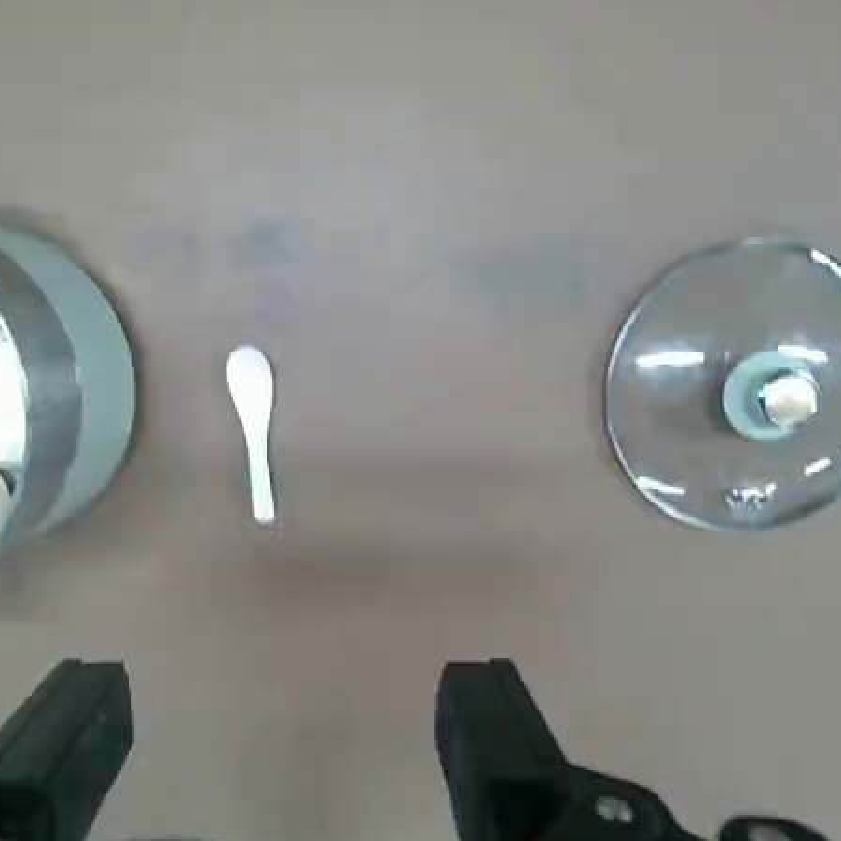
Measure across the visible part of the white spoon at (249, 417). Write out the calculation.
Real size ≈ 13.8 cm
Opposite edges: (249, 345), (251, 509)
Size in pixels = √((251 − 249)² + (509 − 345)²) = 164 px
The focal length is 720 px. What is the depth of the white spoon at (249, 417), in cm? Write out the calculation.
Depth = focal length × real size ÷ size in pixels = 720 × 13.8 ÷ 164 = 60.6 cm
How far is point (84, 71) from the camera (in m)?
0.556
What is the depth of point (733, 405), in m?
0.534
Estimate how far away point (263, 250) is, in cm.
57.7
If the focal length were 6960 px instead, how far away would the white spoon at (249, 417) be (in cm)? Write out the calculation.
Depth = focal length × real size ÷ size in pixels = 6960 × 13.8 ÷ 164 = 585.7 cm
